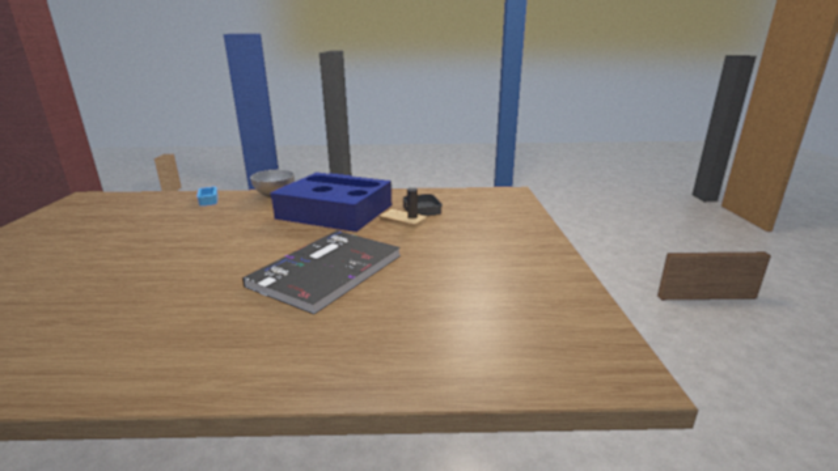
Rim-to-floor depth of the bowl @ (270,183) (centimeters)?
4.8
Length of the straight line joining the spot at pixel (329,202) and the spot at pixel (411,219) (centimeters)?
16.4
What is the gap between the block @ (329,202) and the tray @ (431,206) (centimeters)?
2.3
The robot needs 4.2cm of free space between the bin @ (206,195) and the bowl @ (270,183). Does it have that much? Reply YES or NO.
YES
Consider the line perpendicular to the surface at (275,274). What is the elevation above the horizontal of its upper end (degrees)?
90
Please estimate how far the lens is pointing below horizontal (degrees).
24
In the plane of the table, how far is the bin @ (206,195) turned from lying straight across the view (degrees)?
70
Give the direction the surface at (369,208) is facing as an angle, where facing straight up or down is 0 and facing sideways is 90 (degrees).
90
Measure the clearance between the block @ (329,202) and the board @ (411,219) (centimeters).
1.3
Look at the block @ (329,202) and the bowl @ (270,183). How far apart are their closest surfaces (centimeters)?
4.5
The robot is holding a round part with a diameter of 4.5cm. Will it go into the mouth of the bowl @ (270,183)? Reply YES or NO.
YES
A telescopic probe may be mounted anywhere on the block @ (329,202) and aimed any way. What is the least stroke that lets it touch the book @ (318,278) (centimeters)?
3.7
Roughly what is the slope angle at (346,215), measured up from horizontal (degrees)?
90
